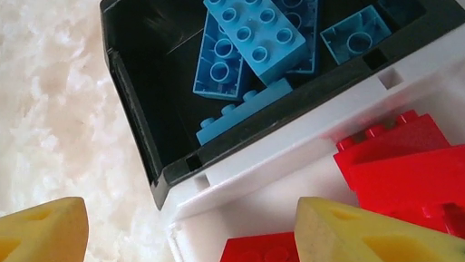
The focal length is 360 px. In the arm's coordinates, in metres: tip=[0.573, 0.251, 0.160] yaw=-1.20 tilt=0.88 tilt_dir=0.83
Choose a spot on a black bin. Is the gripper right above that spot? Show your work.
Black bin: at (134, 103)
Going straight down, the gripper lands at: (303, 203)
Offset right in the image ≈ -0.092 m
Offset up in the image ≈ 0.062 m
Image right, in the arm's axes = (cos(yaw), sin(yaw)) = (cos(-1.20), sin(-1.20)) = (0.362, -0.932)
Image up, in the arm's axes = (-sin(yaw), cos(yaw)) = (0.932, 0.362)
Move = offset right · image right + offset up · image up = -0.092 · (0.362, -0.932) + 0.062 · (0.932, 0.362) = (0.024, 0.108) m
Target = tip + move = (0.573, 0.251) + (0.024, 0.108) = (0.597, 0.359) m
Distance to move = √(0.024² + 0.108²) = 0.111 m
Lined up (within 0.02 m)? 0.111 ≥ 0.02, so no
